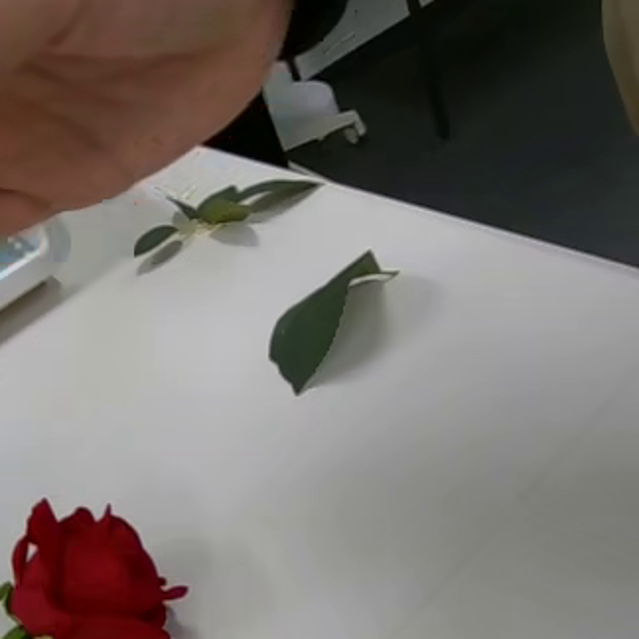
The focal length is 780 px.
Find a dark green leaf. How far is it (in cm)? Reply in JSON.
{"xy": [300, 342], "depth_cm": 47.6}
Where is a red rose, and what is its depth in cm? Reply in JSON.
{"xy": [89, 588], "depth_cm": 32.5}
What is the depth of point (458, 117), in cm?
227.7
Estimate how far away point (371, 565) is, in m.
0.359
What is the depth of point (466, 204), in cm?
193.9
